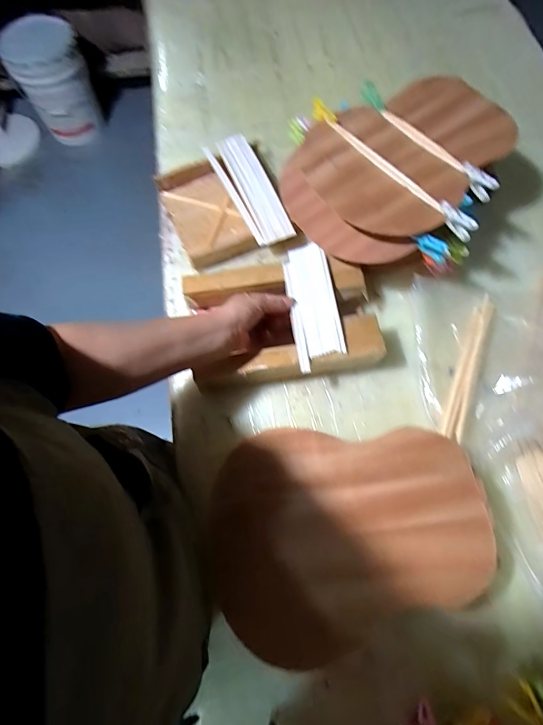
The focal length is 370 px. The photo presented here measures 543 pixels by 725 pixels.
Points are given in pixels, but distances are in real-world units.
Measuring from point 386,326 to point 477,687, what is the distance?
0.471 meters

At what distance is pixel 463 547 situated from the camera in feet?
1.408

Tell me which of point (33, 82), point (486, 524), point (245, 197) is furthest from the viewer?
point (33, 82)

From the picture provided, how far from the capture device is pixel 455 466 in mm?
457

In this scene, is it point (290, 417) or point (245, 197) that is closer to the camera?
point (290, 417)

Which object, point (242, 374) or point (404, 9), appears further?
point (404, 9)

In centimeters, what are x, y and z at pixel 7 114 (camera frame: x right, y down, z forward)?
(-145.8, -136.8, 206.1)

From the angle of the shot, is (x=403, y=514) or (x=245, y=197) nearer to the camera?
(x=403, y=514)

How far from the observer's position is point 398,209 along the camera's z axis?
0.516m

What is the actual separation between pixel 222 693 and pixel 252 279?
1.738 feet

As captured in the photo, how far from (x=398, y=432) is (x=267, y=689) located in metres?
0.340

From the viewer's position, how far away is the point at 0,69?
6.676ft

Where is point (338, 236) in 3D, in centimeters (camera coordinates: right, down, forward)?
(10.0, -18.8, 55.7)

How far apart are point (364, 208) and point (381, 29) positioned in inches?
22.21

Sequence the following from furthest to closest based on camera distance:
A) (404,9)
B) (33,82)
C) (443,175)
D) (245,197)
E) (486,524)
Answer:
(33,82) → (404,9) → (245,197) → (443,175) → (486,524)

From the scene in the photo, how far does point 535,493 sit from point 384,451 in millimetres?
223

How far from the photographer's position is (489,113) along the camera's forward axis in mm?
561

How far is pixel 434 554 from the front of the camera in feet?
1.404

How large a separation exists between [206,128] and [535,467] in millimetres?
836

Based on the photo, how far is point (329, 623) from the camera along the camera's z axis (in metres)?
0.406

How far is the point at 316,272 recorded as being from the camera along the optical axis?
55.8cm

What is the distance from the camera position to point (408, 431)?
47.6 cm

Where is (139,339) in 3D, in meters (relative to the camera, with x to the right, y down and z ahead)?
(-0.149, -0.027, 0.423)
